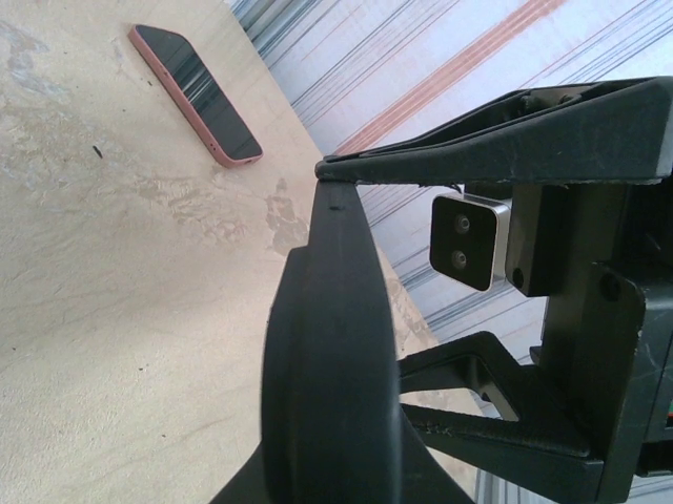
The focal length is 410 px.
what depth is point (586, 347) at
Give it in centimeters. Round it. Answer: 12
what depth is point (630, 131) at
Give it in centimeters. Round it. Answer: 8
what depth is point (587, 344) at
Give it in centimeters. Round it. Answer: 12
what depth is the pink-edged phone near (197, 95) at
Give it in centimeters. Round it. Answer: 38
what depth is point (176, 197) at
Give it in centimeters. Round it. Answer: 30
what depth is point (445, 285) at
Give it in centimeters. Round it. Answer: 63
